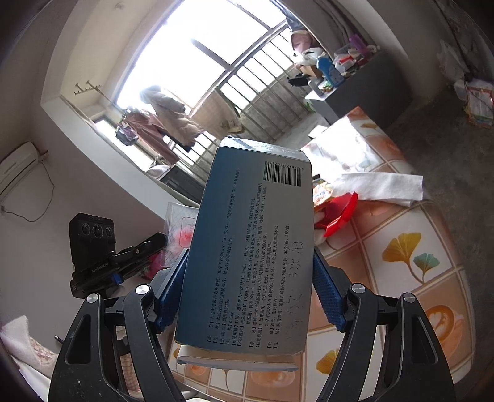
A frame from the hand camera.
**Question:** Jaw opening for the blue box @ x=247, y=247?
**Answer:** 6.8 centimeters

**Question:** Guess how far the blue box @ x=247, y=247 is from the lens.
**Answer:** 9.8 centimeters

